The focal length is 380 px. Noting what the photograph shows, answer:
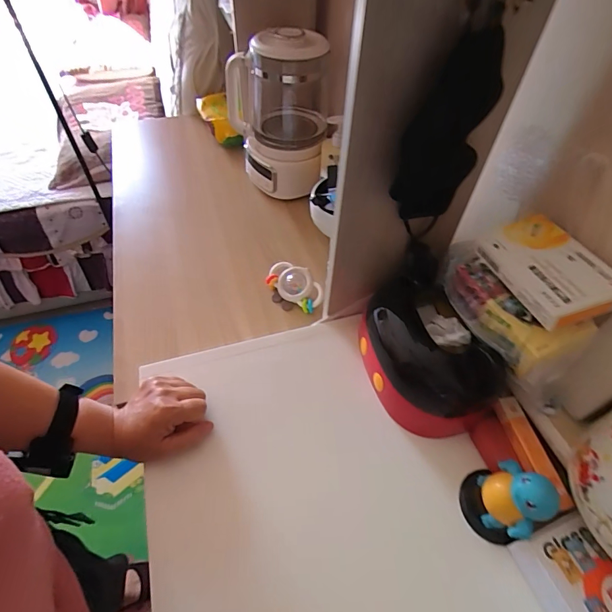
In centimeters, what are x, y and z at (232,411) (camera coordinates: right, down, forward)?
(-9.7, 13.8, 50.2)

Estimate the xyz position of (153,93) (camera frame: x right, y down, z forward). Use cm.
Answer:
(-61.9, -86.3, 155.6)

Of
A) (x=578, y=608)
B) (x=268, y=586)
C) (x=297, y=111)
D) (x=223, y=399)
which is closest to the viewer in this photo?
(x=578, y=608)

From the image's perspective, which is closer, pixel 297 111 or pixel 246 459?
pixel 246 459

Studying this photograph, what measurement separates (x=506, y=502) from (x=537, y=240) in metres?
0.26

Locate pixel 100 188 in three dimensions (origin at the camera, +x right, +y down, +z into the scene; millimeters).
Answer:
(-668, -381, 1243)

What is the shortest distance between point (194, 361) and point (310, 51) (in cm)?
59.2

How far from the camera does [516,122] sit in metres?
0.40

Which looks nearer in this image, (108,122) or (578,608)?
(578,608)

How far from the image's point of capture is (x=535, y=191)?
1.311ft

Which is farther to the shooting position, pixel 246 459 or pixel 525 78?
pixel 246 459

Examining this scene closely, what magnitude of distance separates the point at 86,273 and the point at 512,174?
145.4 centimetres

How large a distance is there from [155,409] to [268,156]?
60.5 cm

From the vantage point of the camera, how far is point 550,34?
0.33 metres

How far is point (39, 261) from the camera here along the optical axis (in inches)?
53.41

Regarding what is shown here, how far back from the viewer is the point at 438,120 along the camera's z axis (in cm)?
34.1

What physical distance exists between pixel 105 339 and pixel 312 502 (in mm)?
1341

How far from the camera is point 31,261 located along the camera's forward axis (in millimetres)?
1348

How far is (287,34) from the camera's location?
28.66 inches

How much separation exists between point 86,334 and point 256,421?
1.29 metres

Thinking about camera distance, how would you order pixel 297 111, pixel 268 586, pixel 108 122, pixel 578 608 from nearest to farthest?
pixel 578 608 → pixel 268 586 → pixel 297 111 → pixel 108 122

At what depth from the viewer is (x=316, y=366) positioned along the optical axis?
20.57 inches

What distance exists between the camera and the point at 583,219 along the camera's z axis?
350 millimetres
